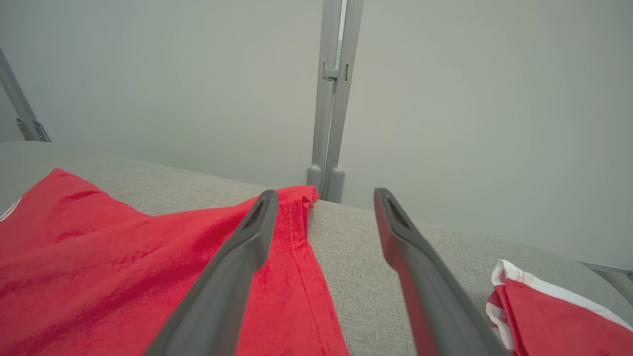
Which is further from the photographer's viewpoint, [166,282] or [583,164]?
[583,164]

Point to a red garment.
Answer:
(543, 316)

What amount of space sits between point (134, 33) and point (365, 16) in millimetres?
488

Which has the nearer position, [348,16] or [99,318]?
[99,318]

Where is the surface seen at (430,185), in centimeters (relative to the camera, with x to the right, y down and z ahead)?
(26.4, 1.9, 55.1)

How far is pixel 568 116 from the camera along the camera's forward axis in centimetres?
41.3

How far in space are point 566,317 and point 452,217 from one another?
40.6 centimetres

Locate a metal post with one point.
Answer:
[333,98]

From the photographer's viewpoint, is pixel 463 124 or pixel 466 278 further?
pixel 463 124

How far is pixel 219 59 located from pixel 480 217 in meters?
0.683

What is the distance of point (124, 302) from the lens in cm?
19.1

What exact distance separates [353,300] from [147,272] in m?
0.182

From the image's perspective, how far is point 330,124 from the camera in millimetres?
563

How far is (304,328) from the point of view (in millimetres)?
192

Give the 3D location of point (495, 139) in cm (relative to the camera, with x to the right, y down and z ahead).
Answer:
(35.4, -7.4, 46.6)

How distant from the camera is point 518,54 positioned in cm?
39.0

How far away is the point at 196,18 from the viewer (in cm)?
47.8

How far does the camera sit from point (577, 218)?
492mm

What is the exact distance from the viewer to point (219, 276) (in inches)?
2.71
